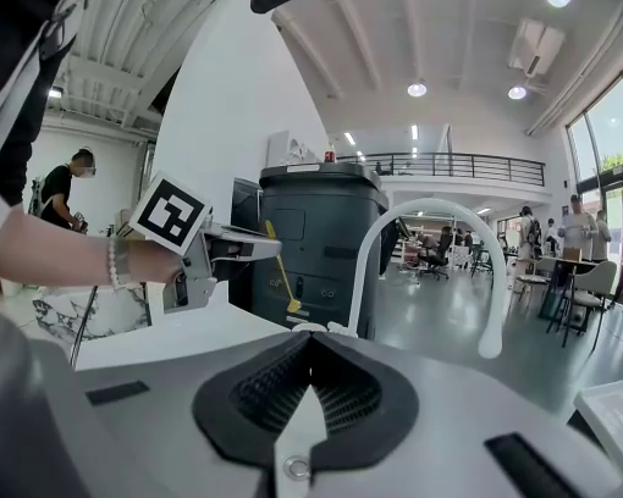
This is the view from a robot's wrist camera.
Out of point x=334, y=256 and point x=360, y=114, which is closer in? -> Point x=334, y=256.
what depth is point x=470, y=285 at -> 8.9 feet.
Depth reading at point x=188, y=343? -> 1.2 feet.
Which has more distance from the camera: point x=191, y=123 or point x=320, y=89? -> Point x=320, y=89.
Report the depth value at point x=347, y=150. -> 18.2 feet.
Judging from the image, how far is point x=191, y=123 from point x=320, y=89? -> 18.7 feet.
